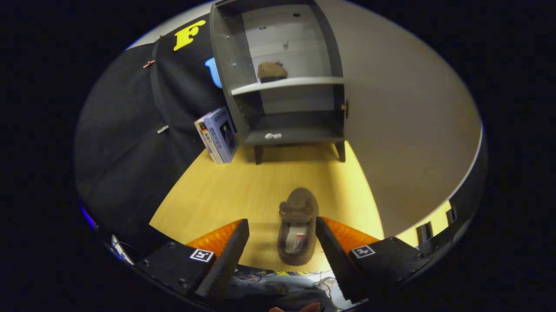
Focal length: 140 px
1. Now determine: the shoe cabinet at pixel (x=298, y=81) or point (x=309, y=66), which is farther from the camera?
Looking at the shoe cabinet at pixel (x=298, y=81) and point (x=309, y=66), the one further back is point (x=309, y=66).
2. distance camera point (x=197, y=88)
The z-distance from the camera to point (x=197, y=88) is 648 millimetres.
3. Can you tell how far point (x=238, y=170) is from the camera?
From where the picture was taken, point (x=238, y=170) is about 578 millimetres away.
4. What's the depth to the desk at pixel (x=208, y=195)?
From the viewpoint of this photo, the desk at pixel (x=208, y=195) is 486 millimetres away.
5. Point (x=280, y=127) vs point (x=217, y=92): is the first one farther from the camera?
no
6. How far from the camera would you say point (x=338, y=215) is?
In camera coordinates, point (x=338, y=215) has a depth of 342 millimetres.
